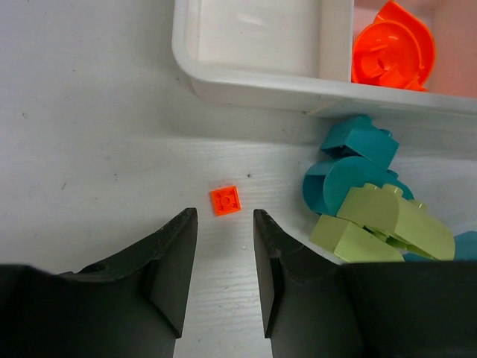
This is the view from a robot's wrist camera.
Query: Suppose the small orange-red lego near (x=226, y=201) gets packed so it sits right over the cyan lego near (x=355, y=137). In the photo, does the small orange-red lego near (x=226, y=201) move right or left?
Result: Right
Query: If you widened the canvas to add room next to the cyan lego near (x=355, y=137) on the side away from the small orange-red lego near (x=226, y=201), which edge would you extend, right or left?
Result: Right
